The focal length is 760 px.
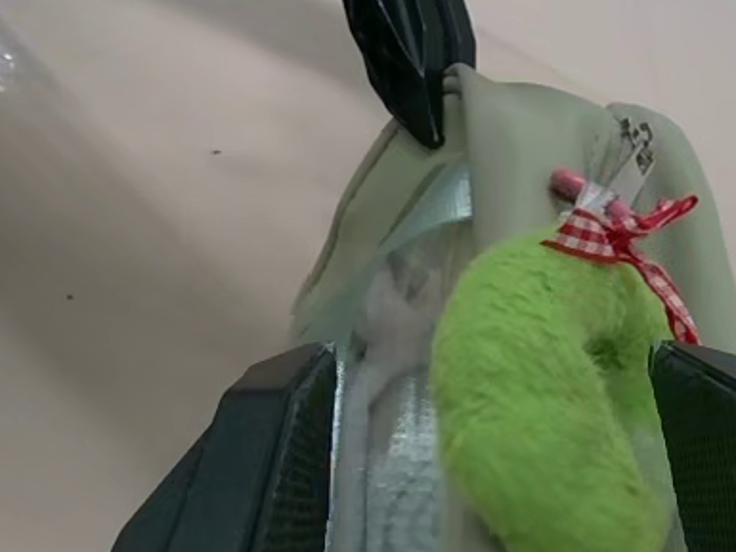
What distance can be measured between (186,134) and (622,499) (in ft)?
0.89

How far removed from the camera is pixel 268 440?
0.07 metres

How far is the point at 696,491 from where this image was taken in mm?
85

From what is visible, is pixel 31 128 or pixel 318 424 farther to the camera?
pixel 31 128

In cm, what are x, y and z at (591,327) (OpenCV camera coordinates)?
(4.0, 0.9, 13.2)

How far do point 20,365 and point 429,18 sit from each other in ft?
0.56

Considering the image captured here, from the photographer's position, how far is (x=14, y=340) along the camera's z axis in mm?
254

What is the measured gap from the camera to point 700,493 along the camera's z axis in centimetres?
8.4

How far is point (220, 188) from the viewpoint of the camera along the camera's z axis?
0.33m

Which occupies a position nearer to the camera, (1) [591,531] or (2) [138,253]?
(1) [591,531]

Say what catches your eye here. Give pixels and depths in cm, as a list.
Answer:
- plush [547, 421]: 11.8 cm

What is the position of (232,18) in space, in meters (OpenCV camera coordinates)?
(-0.070, -0.135, 0.399)

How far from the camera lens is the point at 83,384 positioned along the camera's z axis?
0.25 meters

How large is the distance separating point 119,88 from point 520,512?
0.29 meters

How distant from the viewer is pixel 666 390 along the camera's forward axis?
0.315 feet

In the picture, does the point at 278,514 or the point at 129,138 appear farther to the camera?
the point at 129,138

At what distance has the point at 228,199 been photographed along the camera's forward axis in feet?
1.06
